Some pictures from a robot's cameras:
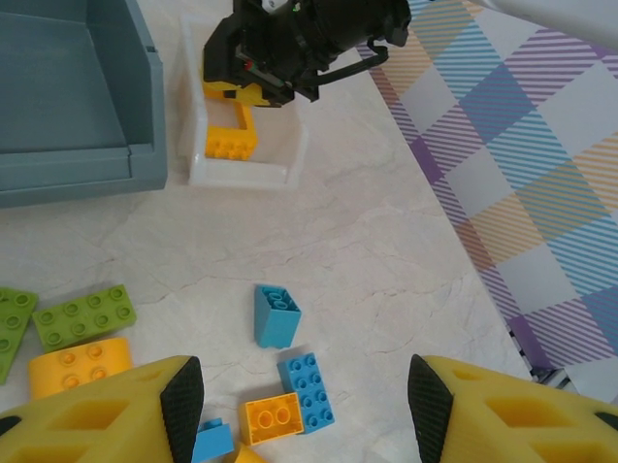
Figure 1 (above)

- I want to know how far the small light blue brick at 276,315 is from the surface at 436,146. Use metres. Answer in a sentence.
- The Euclidean distance from the small light blue brick at 276,315 to the surface at 436,146 measures 0.482 metres.
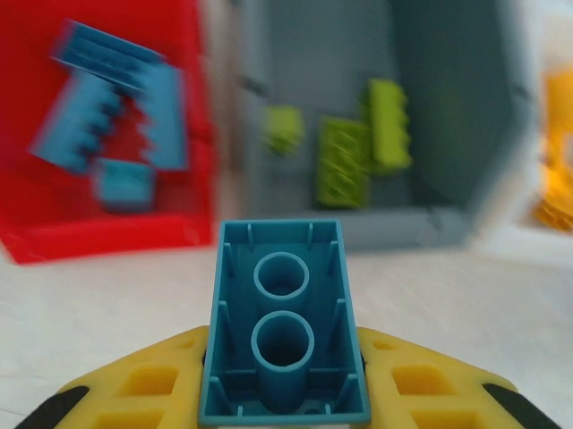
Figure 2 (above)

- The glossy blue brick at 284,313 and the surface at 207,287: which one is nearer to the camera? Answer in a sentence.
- The nearer to the camera, of the glossy blue brick at 284,313 and the surface at 207,287, is the glossy blue brick at 284,313.
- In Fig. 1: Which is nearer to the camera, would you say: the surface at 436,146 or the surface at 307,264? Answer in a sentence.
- From the camera's viewpoint, the closer of the surface at 436,146 and the surface at 307,264 is the surface at 307,264.
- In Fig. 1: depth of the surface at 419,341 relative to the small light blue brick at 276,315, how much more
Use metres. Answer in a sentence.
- Measured from the camera, the surface at 419,341 sits behind the small light blue brick at 276,315 by 0.117 metres.
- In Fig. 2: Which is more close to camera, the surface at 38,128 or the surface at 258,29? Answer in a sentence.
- Of the two, the surface at 38,128 and the surface at 258,29, the one nearest the camera is the surface at 258,29.
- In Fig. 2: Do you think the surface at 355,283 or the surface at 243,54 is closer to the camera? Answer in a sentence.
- Between the surface at 243,54 and the surface at 355,283, the nearer to the camera turns out to be the surface at 243,54.
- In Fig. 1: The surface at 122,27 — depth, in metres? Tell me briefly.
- The surface at 122,27 is at a depth of 0.330 metres.
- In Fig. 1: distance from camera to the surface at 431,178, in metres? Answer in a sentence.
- From where the picture was taken, the surface at 431,178 is about 0.701 metres away.
